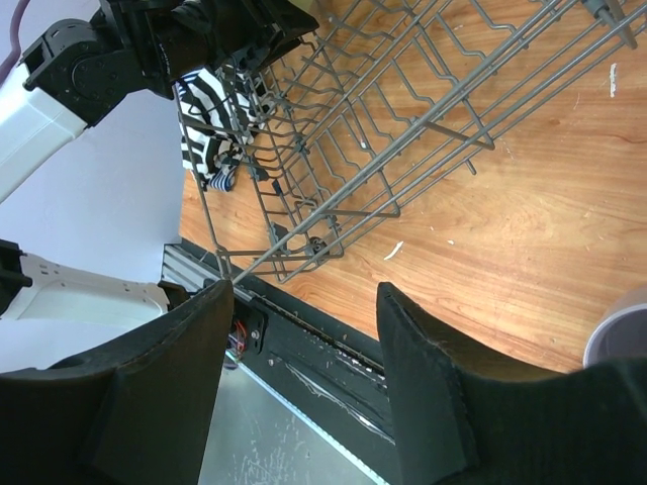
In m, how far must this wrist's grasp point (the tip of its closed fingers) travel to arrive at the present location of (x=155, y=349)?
0.072

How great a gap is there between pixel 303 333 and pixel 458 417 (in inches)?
20.32

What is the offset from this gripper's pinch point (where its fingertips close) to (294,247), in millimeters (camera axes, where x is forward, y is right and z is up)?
(422, -31, 9)

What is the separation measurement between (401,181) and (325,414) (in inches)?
12.90

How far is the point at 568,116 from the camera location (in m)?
0.327

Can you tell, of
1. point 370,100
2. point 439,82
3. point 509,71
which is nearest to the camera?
point 509,71

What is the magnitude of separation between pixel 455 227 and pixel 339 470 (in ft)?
1.161

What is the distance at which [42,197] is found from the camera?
0.719 m

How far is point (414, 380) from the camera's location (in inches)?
3.63

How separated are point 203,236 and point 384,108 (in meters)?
0.468

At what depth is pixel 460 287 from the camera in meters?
0.397

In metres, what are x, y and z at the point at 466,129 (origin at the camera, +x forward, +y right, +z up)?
(0.386, 0.144, 0.109)

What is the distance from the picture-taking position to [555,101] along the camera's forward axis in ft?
1.098

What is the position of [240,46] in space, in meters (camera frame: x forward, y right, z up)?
(0.412, -0.085, 0.204)

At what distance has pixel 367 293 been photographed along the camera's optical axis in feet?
1.587

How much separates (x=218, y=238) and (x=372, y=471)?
1.515 ft

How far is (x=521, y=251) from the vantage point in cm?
35.5

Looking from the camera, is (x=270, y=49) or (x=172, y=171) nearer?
(x=270, y=49)

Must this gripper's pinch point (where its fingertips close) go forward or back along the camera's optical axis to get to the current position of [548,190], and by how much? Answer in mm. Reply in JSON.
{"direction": "forward", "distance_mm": 190}

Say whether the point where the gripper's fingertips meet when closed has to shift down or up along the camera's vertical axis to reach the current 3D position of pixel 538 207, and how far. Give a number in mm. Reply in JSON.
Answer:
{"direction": "up", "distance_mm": 48}

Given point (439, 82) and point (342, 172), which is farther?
point (342, 172)

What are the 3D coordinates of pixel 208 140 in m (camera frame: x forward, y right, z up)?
(0.599, -0.171, 0.151)

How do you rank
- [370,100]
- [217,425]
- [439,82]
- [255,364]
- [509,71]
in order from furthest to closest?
[217,425]
[255,364]
[370,100]
[439,82]
[509,71]

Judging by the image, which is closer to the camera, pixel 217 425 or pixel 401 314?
pixel 401 314

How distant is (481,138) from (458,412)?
370 millimetres

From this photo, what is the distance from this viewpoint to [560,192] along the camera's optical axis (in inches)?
13.09

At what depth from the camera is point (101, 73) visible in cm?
32.3
